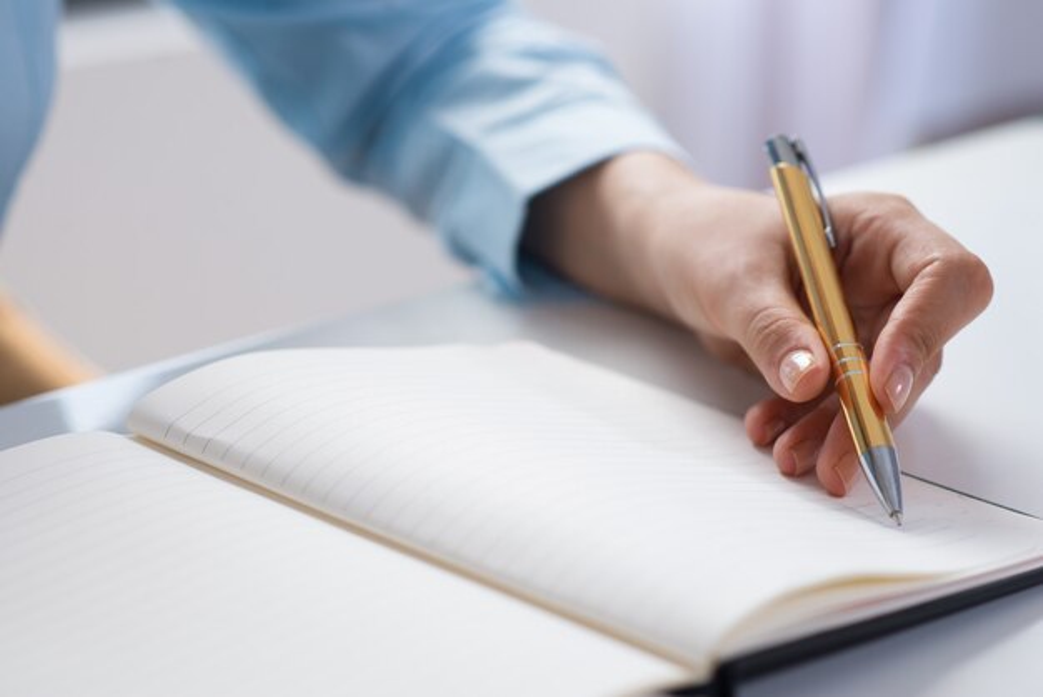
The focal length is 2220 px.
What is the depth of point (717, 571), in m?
0.564
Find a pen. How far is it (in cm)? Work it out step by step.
Position in the image: (835, 315)
Endpoints: (778, 135), (895, 522)
Apparent size = √((895 - 778)² + (522 - 135)²) = 404 px
Real size ≈ 12.4 cm
Distance = focal length · real size / apparent size = 2220 · 12.4 / 404 = 68.1 cm
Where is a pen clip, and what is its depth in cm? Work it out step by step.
Position in the image: (815, 189)
Endpoints: (797, 139), (835, 247)
Apparent size = √((835 - 797)² + (247 - 139)²) = 114 px
Real size ≈ 3.9 cm
Distance = focal length · real size / apparent size = 2220 · 3.9 / 114 = 75.9 cm
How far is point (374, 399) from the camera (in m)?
0.665
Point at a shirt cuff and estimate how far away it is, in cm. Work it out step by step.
Position in the image: (535, 174)
Endpoints: (452, 250), (635, 104)
Apparent size = √((635 - 452)² + (250 - 104)²) = 234 px
Real size ≈ 9.2 cm
Distance = focal length · real size / apparent size = 2220 · 9.2 / 234 = 87.3 cm
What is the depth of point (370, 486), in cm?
62.2
